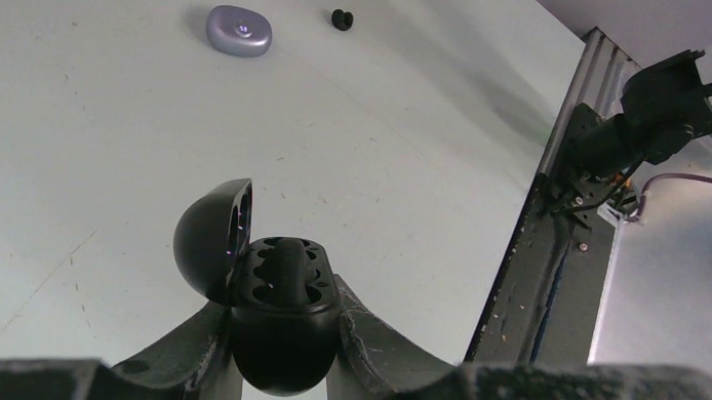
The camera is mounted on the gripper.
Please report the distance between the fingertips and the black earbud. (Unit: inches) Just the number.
16.9
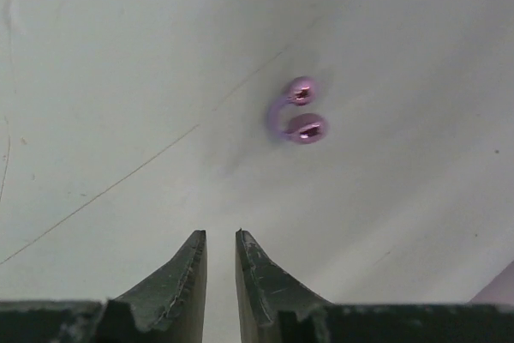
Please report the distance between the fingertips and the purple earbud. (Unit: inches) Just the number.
2.5
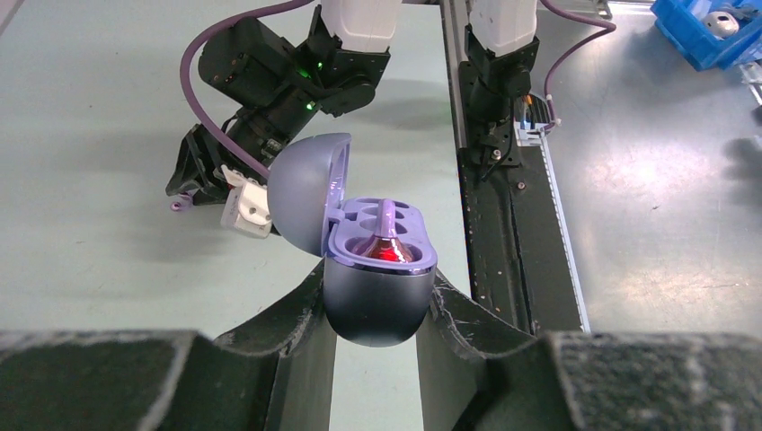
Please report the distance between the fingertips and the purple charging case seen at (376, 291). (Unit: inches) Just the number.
2.5
